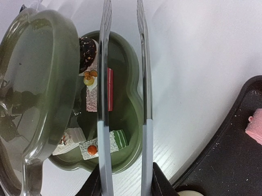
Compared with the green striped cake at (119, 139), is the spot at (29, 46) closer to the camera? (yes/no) yes
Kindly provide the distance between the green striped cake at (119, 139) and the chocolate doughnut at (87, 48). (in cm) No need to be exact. approximately 14 centimeters
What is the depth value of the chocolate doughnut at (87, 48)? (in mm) approximately 202 millimeters
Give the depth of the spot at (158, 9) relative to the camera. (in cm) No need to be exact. approximately 20 centimeters
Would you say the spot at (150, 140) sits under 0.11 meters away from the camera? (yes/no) yes
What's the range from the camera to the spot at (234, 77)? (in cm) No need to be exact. approximately 16 centimeters
